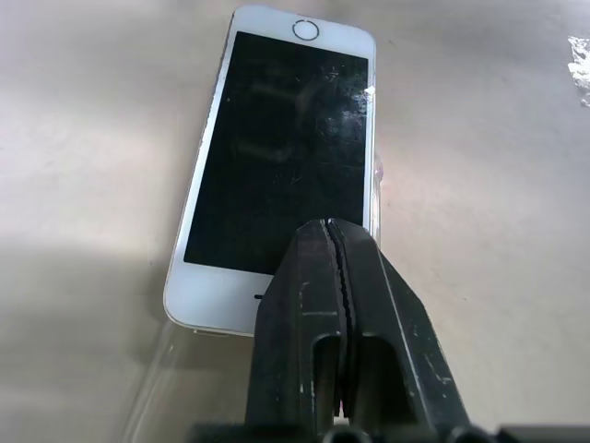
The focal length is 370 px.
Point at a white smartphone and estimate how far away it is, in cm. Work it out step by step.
Position in the image: (286, 156)
Opposite edges: (197, 159), (371, 201)
Apparent span = sqrt((371 - 197)**2 + (201 - 159)**2) = 179 px
Real span ~ 5.2 cm
Depth = focal length * real span / apparent span = 370 * 5.2 / 179 = 10.7 cm
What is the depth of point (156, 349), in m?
0.09
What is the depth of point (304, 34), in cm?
12.9
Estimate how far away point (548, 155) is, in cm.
13.4
